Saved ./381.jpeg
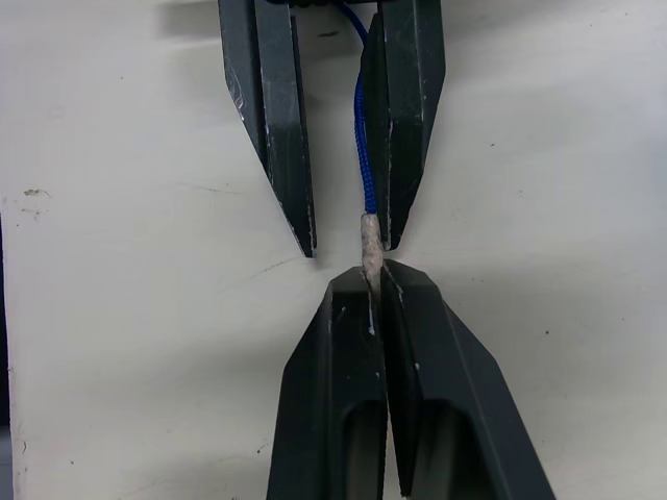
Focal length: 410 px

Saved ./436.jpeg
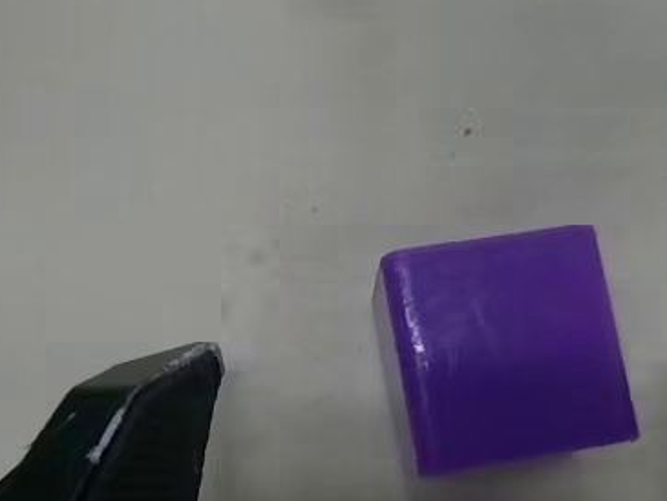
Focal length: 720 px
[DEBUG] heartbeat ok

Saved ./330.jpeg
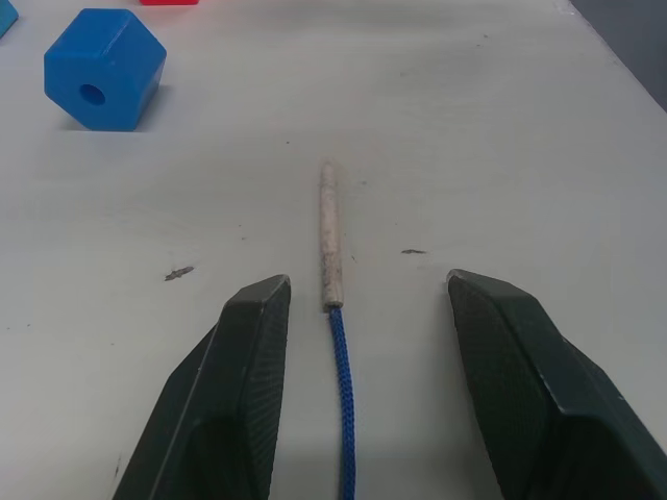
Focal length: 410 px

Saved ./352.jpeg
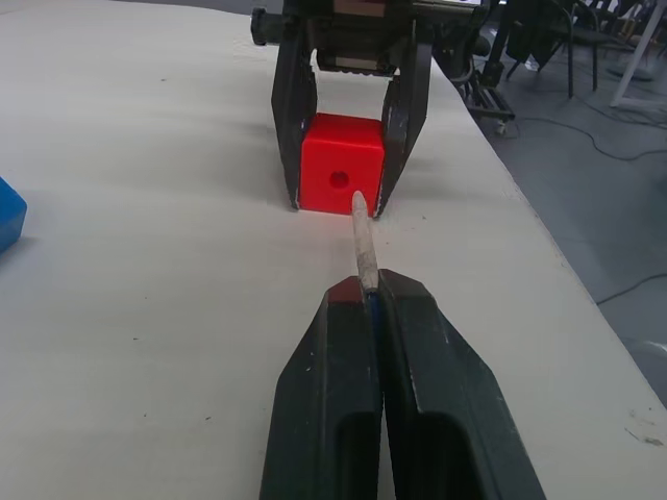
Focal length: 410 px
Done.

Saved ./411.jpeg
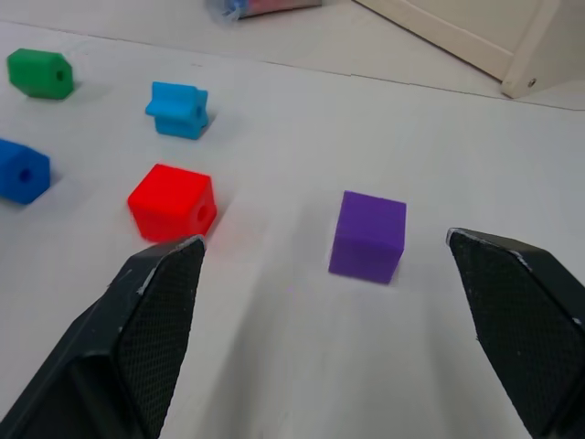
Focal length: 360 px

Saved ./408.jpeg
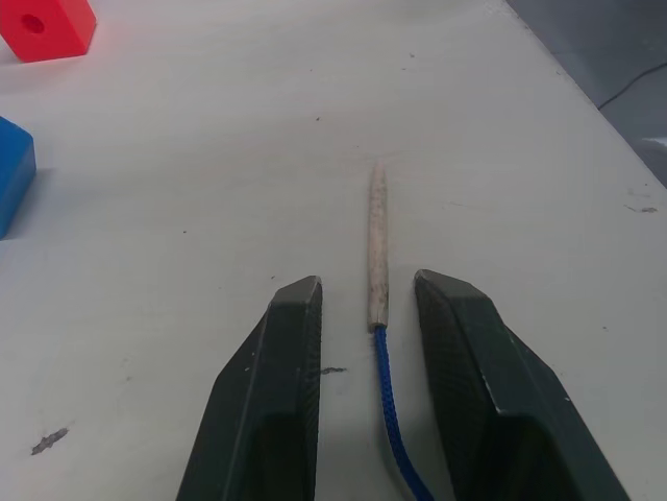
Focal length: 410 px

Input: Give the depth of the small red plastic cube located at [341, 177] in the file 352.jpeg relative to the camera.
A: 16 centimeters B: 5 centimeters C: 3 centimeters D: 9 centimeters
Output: A
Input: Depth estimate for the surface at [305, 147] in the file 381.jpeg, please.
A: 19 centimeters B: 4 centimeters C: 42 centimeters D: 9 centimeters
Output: D
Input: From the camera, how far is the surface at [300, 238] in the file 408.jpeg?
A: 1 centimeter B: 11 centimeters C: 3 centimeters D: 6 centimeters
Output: B
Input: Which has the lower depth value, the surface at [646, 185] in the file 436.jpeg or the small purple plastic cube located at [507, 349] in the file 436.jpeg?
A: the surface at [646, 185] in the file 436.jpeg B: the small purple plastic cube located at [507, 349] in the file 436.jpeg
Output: B
